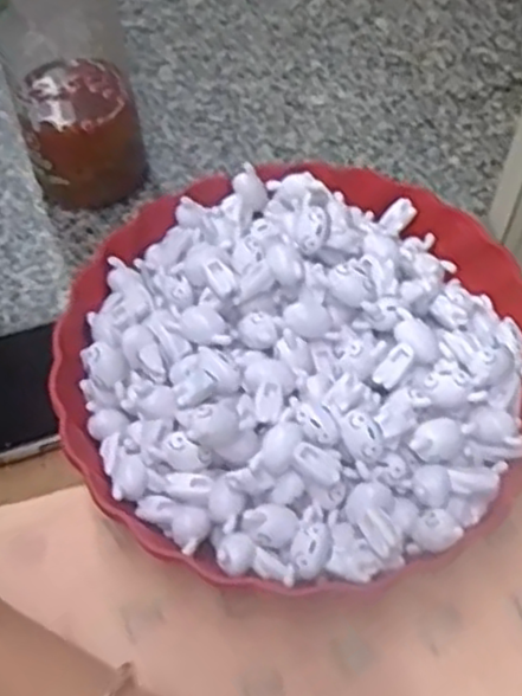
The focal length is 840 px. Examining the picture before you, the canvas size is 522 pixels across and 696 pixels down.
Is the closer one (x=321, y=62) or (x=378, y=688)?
(x=378, y=688)

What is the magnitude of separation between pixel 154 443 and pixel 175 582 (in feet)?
0.227

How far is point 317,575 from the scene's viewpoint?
354mm

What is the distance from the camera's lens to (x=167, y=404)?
38.5cm

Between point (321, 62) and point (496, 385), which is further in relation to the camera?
point (321, 62)

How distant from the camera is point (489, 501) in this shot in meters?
0.373

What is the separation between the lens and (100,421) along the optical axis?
0.408 meters

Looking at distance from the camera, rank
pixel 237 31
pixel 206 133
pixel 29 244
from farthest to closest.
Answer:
pixel 237 31
pixel 206 133
pixel 29 244

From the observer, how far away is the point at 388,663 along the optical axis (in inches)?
14.88

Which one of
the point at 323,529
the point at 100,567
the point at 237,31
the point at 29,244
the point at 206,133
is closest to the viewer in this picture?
the point at 323,529

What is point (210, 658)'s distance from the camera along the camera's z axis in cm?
38.5

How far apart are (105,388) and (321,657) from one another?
0.531ft

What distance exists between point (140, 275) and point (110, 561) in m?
0.149

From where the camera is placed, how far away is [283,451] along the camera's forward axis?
0.359 m

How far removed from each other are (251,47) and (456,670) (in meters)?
0.458

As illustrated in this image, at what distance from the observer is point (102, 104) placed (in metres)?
0.490

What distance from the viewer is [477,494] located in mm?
370

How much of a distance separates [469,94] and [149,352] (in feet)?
1.092

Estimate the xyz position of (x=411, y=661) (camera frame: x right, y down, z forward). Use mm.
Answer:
(68, 142, 378)

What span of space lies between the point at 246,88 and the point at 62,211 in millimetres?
166

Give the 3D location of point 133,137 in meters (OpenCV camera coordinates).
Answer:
(-0.078, -0.127, 0.510)

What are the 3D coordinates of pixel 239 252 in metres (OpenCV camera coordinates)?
(-0.011, -0.048, 0.423)

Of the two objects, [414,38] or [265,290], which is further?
[414,38]
